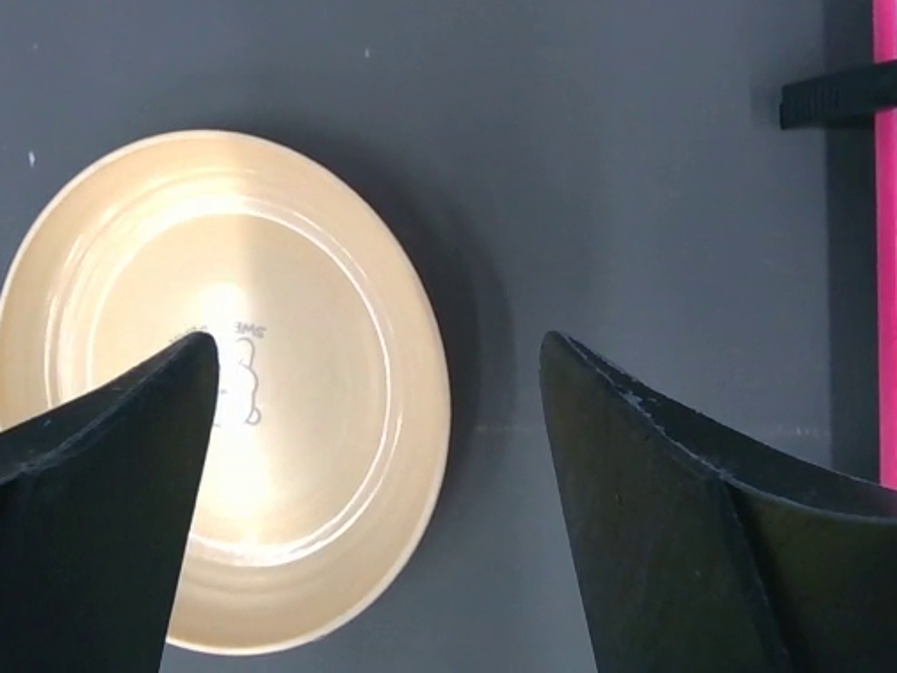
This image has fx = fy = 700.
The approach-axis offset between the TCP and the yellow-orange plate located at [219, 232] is 0.11m.
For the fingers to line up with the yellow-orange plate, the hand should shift 0.07m left.
